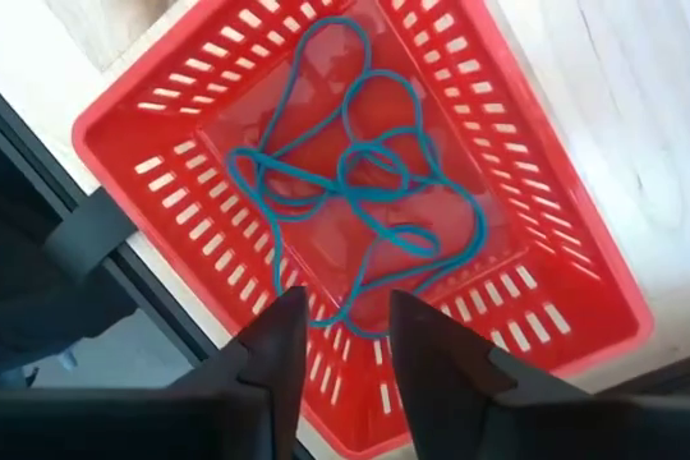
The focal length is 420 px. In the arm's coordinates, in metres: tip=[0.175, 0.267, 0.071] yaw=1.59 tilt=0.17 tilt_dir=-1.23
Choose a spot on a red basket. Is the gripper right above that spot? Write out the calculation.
Red basket: at (544, 294)
Going straight down, the gripper lands at: (364, 207)
Gap right in the picture ≈ 0.069 m
Gap up in the picture ≈ -0.019 m
Picture right, in the arm's axes = (cos(yaw), sin(yaw)) = (cos(1.59), sin(1.59)) = (-0.019, 1.000)
Picture up, in the arm's axes = (-sin(yaw), cos(yaw)) = (-1.000, -0.019)
Move = gap right × picture right + gap up × picture up = 0.069 × (-0.019, 1.000) + (-0.019) × (-1.000, -0.019) = (0.018, 0.069) m
Goal = tip + move = (0.175, 0.267) + (0.018, 0.069) = (0.193, 0.336) m
Length of the move = √(0.018² + 0.069²) = 0.071 m
Lined up (within 0.02 m)? 0.071 ≥ 0.02, so no
